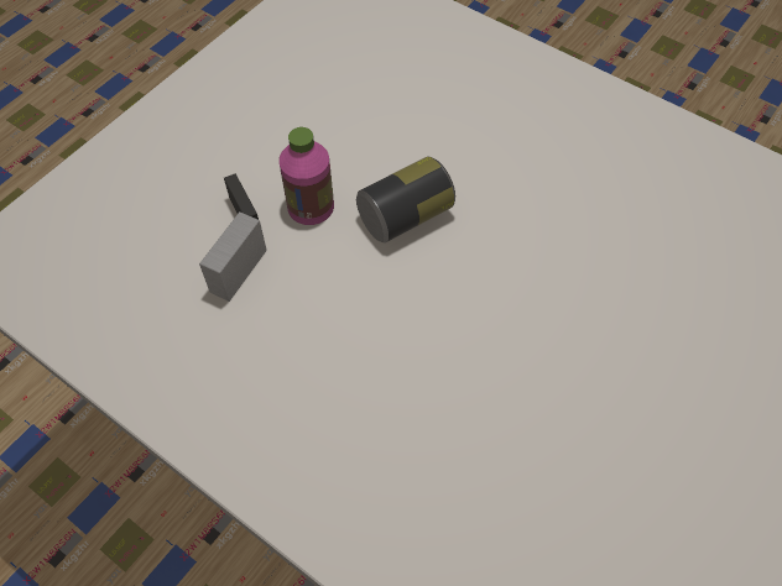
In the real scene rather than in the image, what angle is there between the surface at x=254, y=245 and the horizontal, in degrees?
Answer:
90
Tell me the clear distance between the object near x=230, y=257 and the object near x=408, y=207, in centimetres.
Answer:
13
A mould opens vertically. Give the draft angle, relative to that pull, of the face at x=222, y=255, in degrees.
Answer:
89
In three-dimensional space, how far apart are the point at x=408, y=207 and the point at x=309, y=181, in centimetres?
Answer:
13
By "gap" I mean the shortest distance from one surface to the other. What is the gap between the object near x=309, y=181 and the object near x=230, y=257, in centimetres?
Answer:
6
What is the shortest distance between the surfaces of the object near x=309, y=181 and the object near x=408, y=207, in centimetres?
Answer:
3
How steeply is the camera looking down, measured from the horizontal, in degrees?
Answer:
58
